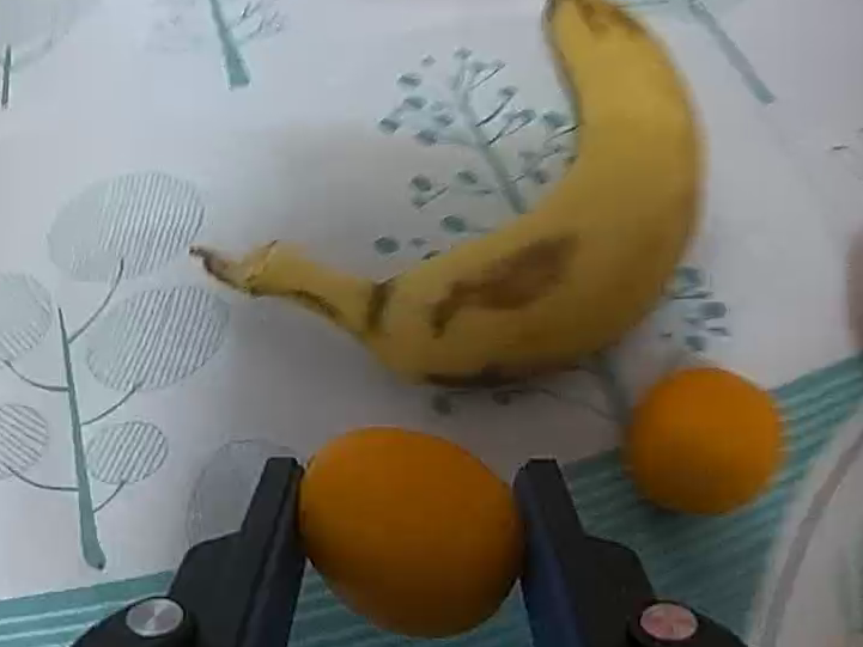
(1) Were both items moved onto the same ray from the camera without changing their distances, which would be the occluded one, the yellow round fruit at (406,520) or the banana? Return JSON.
Solution: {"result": "the banana"}
(2) If the gripper ignored the item closer to the image's top edge, which of the banana or the yellow round fruit at (406,520) would it pick? Return JSON.
Solution: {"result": "the yellow round fruit"}
